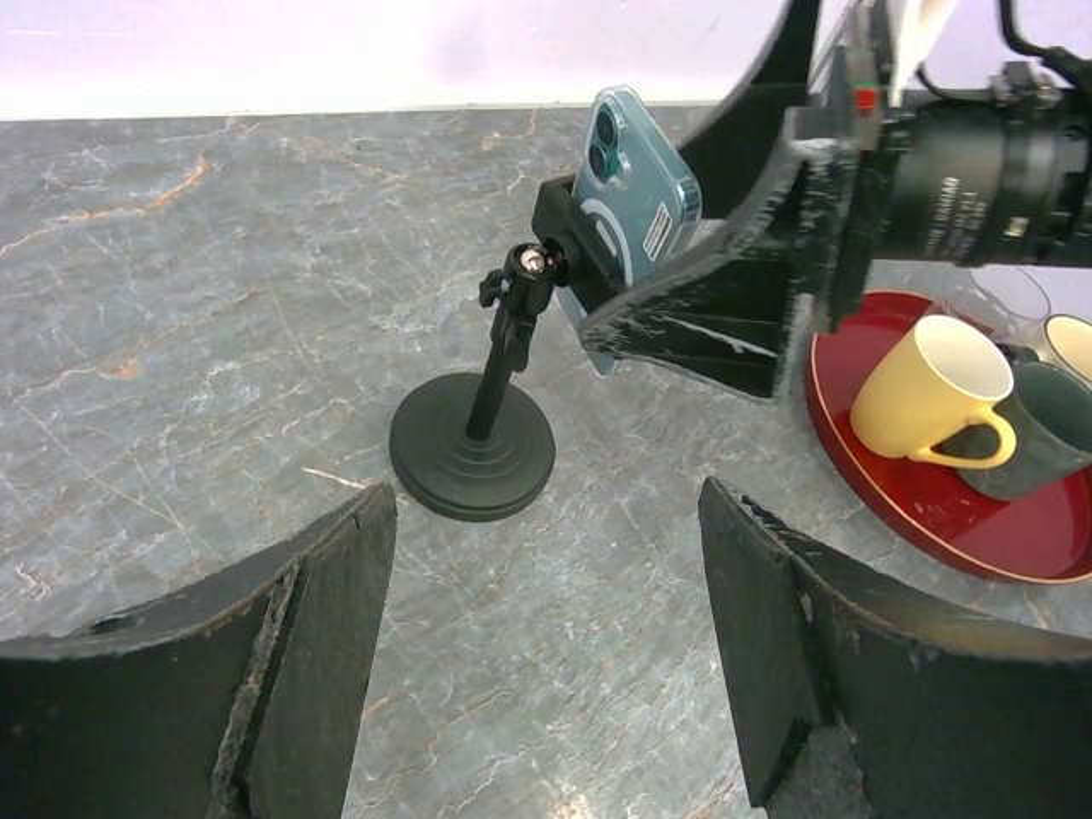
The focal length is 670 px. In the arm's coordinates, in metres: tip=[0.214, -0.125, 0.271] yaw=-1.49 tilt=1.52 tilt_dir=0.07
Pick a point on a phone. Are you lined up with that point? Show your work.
Phone: at (635, 186)
Where the gripper would land, going straight down: (432, 734)
Error right in the image ≈ 0.042 m
Error up in the image ≈ 0.165 m
Image right, in the arm's axes = (cos(yaw), sin(yaw)) = (cos(-1.49), sin(-1.49)) = (0.081, -0.997)
Image up, in the arm's axes = (-sin(yaw), cos(yaw)) = (0.997, 0.081)
Move = error right × image right + error up × image up = 0.042 × (0.081, -0.997) + 0.165 × (0.997, 0.081) = (0.168, -0.029) m
New position = tip + move = (0.214, -0.125) + (0.168, -0.029) = (0.382, -0.154) m
Length of the move = √(0.168² + (-0.029)²) = 0.170 m
Lined up (within 0.02 m)? 0.170 ≥ 0.02, so no
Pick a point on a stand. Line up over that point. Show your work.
Stand: at (471, 439)
Where the gripper would land, going straight down: (432, 734)
Error right in the image ≈ 0.005 m
Error up in the image ≈ 0.175 m
Image right, in the arm's axes = (cos(yaw), sin(yaw)) = (cos(-1.49), sin(-1.49)) = (0.081, -0.997)
Image up, in the arm's axes = (-sin(yaw), cos(yaw)) = (0.997, 0.081)
Move = error right × image right + error up × image up = 0.005 × (0.081, -0.997) + 0.175 × (0.997, 0.081) = (0.175, 0.009) m
New position = tip + move = (0.214, -0.125) + (0.175, 0.009) = (0.389, -0.116) m
Length of the move = √(0.175² + 0.009²) = 0.175 m
Lined up already (within 0.02 m)? 0.175 ≥ 0.02, so no
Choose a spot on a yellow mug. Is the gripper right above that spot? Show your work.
Yellow mug: at (939, 384)
Where the gripper would land, going straight down: (432, 734)
Error right in the image ≈ 0.326 m
Error up in the image ≈ 0.225 m
Image right, in the arm's axes = (cos(yaw), sin(yaw)) = (cos(-1.49), sin(-1.49)) = (0.081, -0.997)
Image up, in the arm's axes = (-sin(yaw), cos(yaw)) = (0.997, 0.081)
Move = error right × image right + error up × image up = 0.326 × (0.081, -0.997) + 0.225 × (0.997, 0.081) = (0.251, -0.307) m
New position = tip + move = (0.214, -0.125) + (0.251, -0.307) = (0.465, -0.432) m
Length of the move = √(0.251² + (-0.307)²) = 0.397 m
Lined up (within 0.02 m)? 0.397 ≥ 0.02, so no
